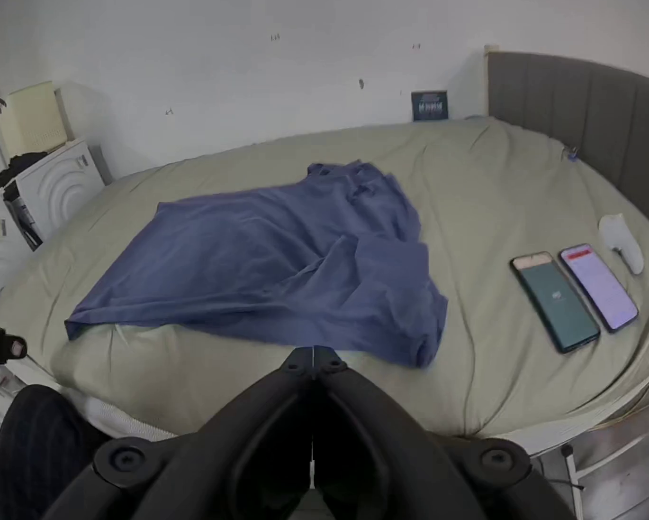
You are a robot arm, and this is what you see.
Operator: Can you tell how much farther the camera is from the spot at pixel (293,269) than from the spot at pixel (310,326)? Answer in millimetres. Answer in JSON.
Robot: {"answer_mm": 83}
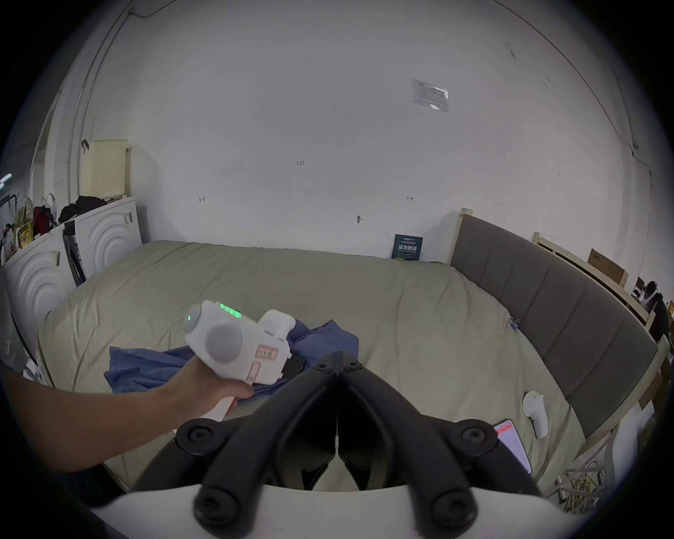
Operator: Can you tell how much farther the camera is from the spot at pixel (309,170) than from the spot at pixel (467,372)? Answer in millimetres. Answer in JSON.
Robot: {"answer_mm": 574}
